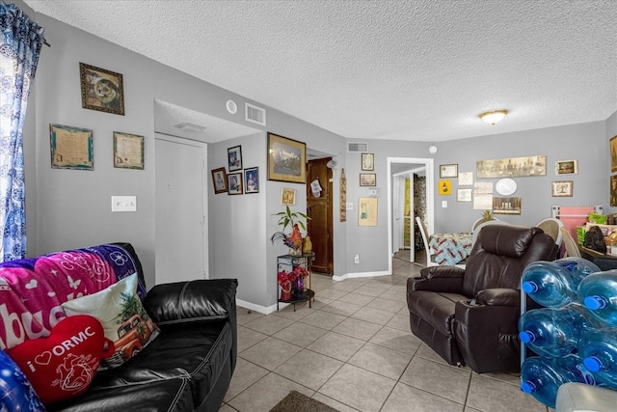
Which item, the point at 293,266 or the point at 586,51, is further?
the point at 293,266

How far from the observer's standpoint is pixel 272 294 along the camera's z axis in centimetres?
340

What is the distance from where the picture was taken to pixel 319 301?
3.71 meters

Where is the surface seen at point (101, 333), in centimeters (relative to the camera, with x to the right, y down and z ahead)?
(-95, 58, 126)

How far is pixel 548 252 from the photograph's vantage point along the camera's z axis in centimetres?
214

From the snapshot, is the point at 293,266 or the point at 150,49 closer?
the point at 150,49

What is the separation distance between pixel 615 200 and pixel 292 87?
4.35 metres

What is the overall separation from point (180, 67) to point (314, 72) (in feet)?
3.91

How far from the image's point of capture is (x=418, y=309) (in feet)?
7.88

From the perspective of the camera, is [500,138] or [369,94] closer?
[369,94]

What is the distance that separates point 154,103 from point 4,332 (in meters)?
1.93

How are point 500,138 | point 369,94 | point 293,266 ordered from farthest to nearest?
point 500,138 → point 293,266 → point 369,94

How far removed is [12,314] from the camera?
1136mm

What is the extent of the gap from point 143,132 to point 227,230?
1738 millimetres

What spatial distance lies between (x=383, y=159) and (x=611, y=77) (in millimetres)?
2908

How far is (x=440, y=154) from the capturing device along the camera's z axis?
5.23 m

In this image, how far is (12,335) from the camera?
3.60 ft

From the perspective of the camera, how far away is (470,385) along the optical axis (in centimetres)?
194

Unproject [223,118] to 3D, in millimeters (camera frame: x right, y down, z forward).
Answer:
(-894, -920, 2879)

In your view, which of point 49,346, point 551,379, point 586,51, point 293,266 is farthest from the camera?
point 293,266

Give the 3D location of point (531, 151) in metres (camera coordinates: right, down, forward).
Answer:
(3.62, -0.89, 4.46)

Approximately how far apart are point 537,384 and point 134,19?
136 inches

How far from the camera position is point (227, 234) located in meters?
3.70
